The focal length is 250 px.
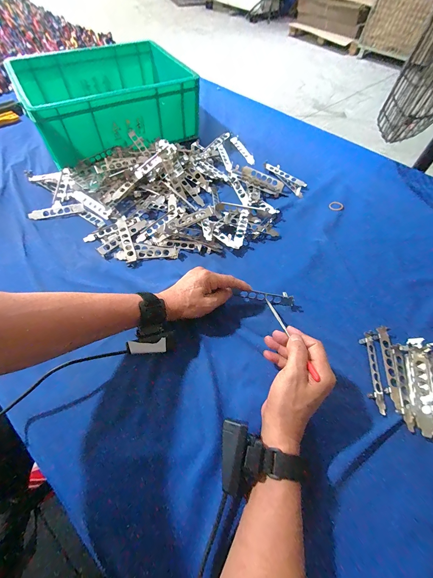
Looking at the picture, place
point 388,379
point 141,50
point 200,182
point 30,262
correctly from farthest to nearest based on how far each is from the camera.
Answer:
point 141,50
point 200,182
point 30,262
point 388,379

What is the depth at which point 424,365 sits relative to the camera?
1.228 feet

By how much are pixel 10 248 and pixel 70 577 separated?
1.767 ft

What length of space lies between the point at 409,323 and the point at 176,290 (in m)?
0.396

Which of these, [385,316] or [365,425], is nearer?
[365,425]

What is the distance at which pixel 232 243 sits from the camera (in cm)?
50.2

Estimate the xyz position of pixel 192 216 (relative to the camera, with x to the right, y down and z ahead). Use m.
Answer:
(-0.050, -0.151, 0.524)

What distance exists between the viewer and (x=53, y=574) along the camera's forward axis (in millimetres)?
309

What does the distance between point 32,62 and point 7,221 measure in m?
0.495

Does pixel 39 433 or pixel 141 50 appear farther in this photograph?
pixel 141 50

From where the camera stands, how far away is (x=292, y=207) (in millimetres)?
592

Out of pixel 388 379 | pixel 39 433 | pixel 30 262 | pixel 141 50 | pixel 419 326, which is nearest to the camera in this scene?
pixel 39 433

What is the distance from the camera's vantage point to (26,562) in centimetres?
31.1

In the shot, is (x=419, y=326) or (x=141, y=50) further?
(x=141, y=50)

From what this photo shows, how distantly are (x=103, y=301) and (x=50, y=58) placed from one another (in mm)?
818

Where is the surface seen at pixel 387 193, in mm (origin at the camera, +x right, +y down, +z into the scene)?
(440, -246, 658)

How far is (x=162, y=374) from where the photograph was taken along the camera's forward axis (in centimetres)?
37.3

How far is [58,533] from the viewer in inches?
13.30

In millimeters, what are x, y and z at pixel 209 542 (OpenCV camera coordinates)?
(-8, 268, 256)

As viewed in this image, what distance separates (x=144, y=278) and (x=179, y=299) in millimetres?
128

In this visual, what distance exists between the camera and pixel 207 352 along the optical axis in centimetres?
38.9

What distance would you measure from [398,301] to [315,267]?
6.12 inches

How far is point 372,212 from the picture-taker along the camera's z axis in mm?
617
